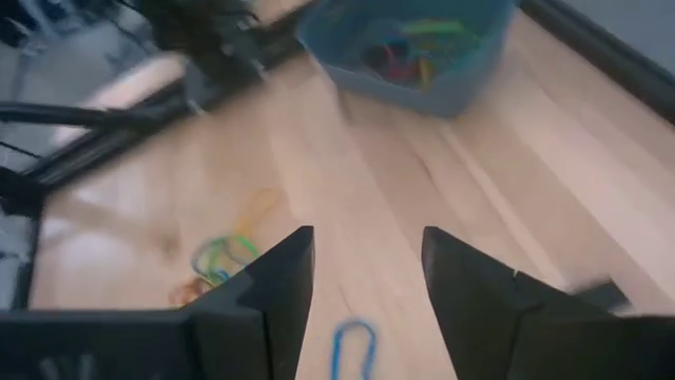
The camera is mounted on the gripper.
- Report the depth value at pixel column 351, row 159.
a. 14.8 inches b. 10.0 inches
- a
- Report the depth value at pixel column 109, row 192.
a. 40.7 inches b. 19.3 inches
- b
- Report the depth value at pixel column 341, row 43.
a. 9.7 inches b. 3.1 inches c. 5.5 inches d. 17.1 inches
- d
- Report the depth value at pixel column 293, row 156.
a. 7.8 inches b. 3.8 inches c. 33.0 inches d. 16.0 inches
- d
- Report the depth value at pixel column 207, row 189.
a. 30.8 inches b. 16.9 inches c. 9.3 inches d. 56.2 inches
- b
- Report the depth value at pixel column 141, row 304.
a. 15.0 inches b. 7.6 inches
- a
